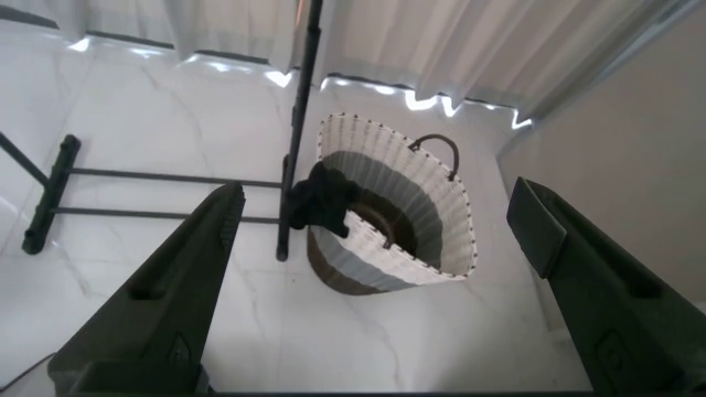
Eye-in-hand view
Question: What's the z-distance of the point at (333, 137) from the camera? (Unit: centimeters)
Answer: About 99.4 cm

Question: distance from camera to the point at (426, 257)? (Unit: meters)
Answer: About 1.061 m

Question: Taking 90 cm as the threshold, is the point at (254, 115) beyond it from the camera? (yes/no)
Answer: Yes

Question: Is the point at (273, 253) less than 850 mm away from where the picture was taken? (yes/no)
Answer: No

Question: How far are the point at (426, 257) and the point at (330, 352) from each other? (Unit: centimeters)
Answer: About 41.4 cm

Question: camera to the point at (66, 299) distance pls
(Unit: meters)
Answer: About 0.988 m

